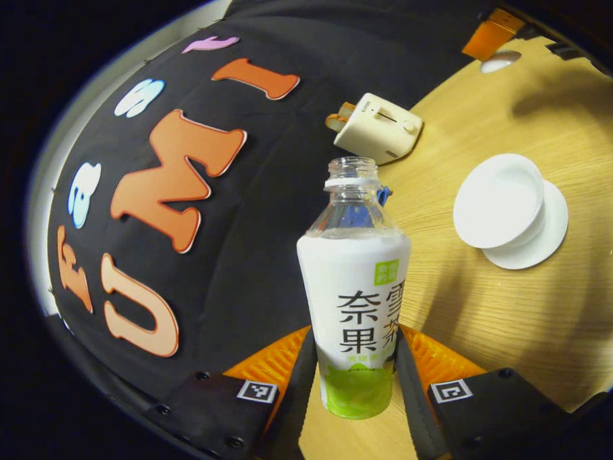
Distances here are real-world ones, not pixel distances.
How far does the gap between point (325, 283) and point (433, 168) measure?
10.70 inches

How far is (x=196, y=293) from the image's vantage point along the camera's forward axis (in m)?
0.460

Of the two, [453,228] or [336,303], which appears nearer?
[336,303]

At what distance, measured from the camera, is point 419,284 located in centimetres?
20.8

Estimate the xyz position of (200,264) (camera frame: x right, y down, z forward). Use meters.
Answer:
(-0.255, 0.087, 0.471)

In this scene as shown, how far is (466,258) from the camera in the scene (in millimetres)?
154

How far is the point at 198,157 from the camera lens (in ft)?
1.576

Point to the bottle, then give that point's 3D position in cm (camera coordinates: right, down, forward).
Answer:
(352,289), at (1.9, 2.9, 8.8)

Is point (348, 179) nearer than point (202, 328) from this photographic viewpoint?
Yes

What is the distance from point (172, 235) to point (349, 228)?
0.509m

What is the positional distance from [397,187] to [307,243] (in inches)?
13.09

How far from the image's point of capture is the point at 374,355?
0.308 feet

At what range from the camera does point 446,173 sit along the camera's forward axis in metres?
0.226

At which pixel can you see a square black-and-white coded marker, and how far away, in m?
[257,392], 0.063 m

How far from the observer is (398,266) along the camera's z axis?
0.088 metres

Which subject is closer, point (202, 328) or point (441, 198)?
point (441, 198)

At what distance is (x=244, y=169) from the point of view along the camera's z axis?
509 millimetres

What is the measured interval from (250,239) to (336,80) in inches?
23.45

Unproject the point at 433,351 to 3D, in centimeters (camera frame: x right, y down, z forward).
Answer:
(6.5, 7.6, 8.6)
